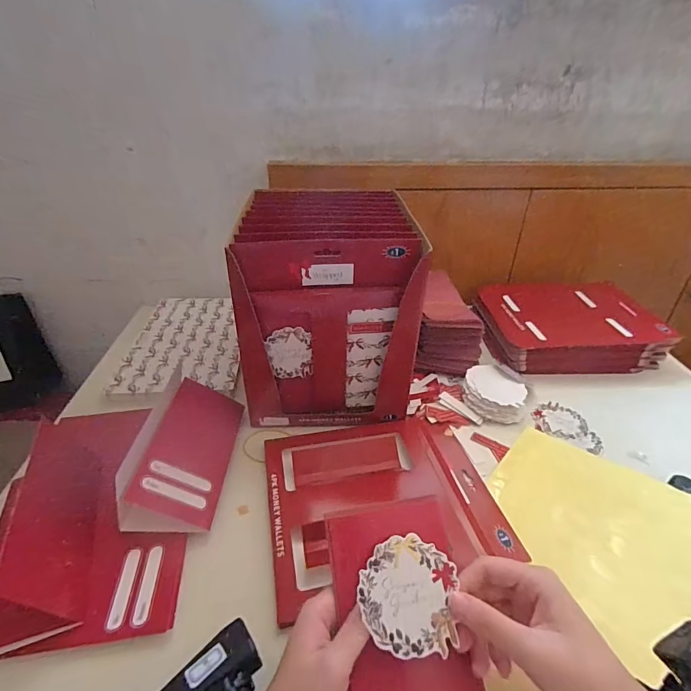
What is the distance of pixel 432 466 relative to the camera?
451mm

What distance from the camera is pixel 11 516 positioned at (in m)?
0.377

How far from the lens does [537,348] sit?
59.8 centimetres

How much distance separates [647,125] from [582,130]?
116 mm

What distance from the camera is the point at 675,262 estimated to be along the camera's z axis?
2.717ft

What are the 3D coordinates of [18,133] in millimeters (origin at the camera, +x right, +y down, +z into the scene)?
(-482, -313, 581)

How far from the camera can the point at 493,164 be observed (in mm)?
691

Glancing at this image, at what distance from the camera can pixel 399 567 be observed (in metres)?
0.276

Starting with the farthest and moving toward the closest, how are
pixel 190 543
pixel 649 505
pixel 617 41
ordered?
1. pixel 617 41
2. pixel 649 505
3. pixel 190 543

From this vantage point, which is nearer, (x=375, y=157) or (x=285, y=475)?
(x=285, y=475)

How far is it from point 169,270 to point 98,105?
0.924 ft

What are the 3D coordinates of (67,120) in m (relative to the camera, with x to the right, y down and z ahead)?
(-0.418, -0.338, 0.592)

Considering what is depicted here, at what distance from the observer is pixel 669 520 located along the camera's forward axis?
0.406m

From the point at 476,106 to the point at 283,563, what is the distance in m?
0.705

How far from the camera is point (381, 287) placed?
430 millimetres

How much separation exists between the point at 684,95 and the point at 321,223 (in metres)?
0.676

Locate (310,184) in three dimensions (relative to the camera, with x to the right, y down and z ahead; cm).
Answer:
(-5.9, -27.2, 66.5)

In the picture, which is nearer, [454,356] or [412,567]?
[412,567]

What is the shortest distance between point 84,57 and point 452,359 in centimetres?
68.4

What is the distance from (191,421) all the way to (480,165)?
623 millimetres

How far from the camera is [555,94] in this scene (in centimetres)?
63.6

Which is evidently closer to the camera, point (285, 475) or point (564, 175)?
point (285, 475)

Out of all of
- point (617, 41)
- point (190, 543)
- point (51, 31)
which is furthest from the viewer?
point (617, 41)
